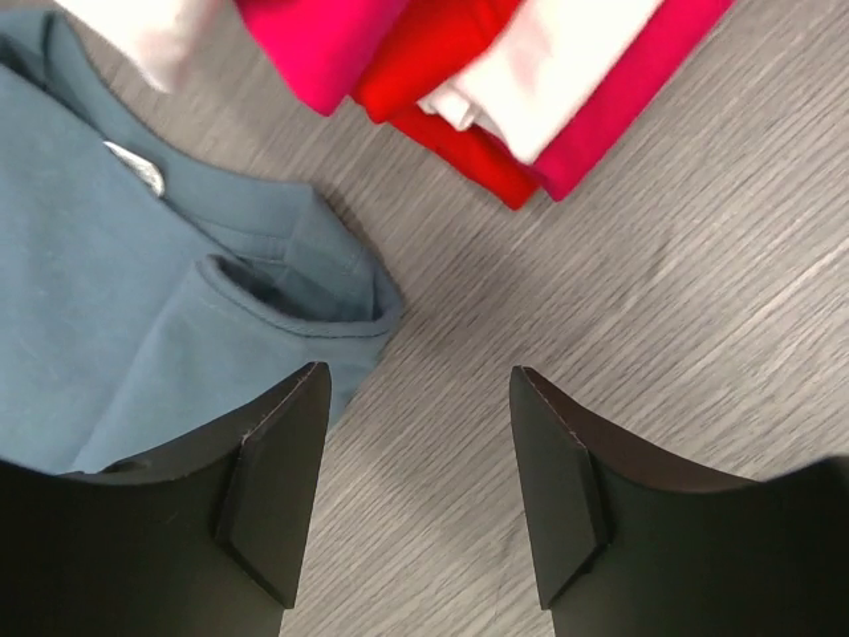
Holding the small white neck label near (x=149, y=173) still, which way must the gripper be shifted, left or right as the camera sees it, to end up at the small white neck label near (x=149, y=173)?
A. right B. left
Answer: B
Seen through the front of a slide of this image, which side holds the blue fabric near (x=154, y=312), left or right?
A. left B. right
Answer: A
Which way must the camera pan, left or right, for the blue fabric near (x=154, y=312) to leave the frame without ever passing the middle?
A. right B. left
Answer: A
